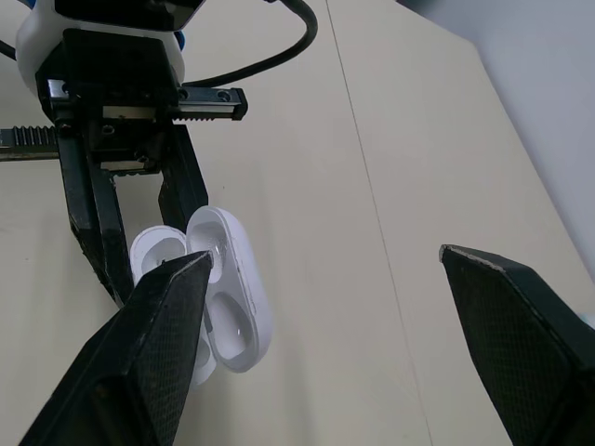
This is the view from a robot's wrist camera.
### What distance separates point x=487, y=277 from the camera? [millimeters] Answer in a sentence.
Point x=487, y=277 has a depth from the camera of 77 mm.

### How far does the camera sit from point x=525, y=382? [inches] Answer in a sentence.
The distance from the camera to point x=525, y=382 is 2.6 in.

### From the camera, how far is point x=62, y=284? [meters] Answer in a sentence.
Point x=62, y=284 has a depth from the camera of 0.210 m.

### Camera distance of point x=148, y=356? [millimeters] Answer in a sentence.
From where the picture was taken, point x=148, y=356 is about 62 mm away.

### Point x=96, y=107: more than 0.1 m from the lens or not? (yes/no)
Yes.

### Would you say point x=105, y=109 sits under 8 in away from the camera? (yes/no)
Yes.

